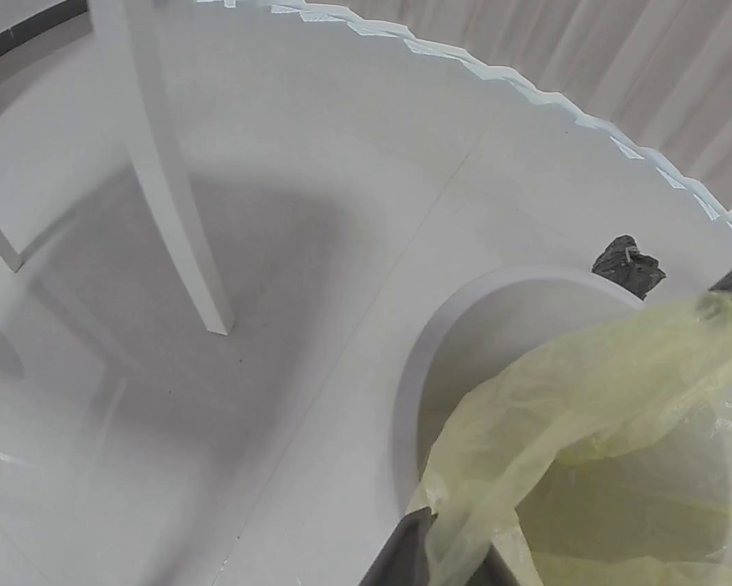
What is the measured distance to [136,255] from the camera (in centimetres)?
46.3

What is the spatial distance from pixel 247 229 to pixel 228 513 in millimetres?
366

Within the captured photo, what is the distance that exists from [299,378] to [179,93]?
0.722m

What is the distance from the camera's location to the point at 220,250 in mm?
485

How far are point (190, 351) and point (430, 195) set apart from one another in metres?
0.445

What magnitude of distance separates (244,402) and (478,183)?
556mm

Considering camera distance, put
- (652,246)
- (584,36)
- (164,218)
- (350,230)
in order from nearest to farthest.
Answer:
1. (164,218)
2. (350,230)
3. (652,246)
4. (584,36)

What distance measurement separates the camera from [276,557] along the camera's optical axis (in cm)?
28.6

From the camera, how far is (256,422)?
14.21 inches

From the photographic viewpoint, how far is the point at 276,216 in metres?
0.532

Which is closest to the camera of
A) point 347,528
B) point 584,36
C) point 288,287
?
point 347,528

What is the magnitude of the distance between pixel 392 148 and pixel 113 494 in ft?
2.246

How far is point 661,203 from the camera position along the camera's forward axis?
795 mm

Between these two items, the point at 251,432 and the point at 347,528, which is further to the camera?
the point at 251,432

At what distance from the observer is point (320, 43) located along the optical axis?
3.236 feet

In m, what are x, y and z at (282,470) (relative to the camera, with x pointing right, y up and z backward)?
(-0.089, -0.177, -0.335)

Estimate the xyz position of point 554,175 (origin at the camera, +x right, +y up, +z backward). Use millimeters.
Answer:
(422, 280, -732)

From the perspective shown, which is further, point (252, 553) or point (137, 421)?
point (137, 421)

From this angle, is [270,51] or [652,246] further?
[270,51]

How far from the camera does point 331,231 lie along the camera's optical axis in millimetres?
528

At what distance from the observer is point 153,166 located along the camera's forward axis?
0.741 feet

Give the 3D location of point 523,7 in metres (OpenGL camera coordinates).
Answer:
(0.439, 0.898, -0.871)

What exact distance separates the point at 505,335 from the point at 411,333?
8.74 inches
